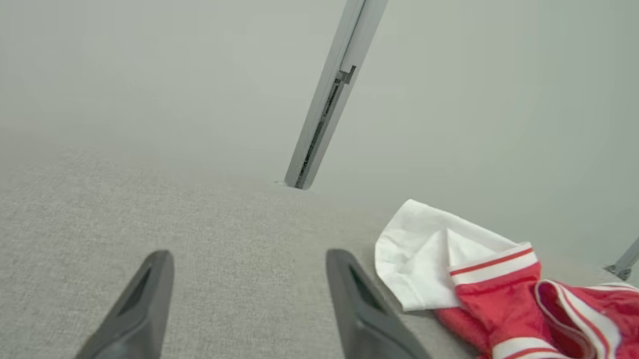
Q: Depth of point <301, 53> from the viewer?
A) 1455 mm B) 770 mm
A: B) 770 mm
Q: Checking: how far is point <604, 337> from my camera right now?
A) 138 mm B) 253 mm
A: B) 253 mm
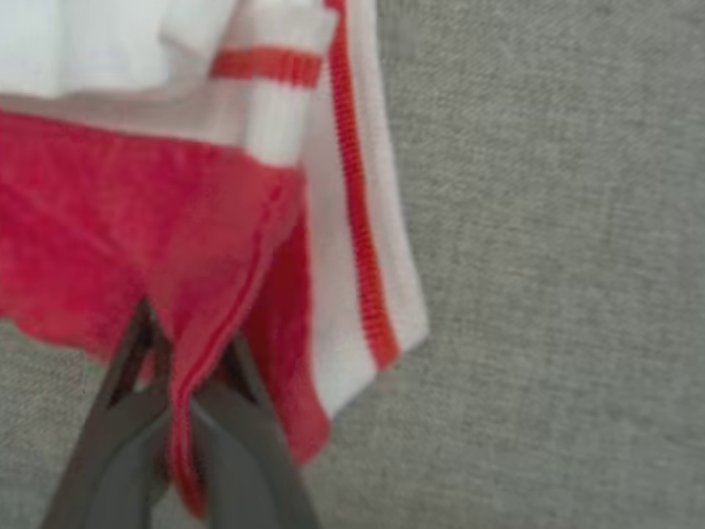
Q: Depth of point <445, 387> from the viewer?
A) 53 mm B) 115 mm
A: B) 115 mm
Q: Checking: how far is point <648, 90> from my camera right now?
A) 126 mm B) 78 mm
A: A) 126 mm
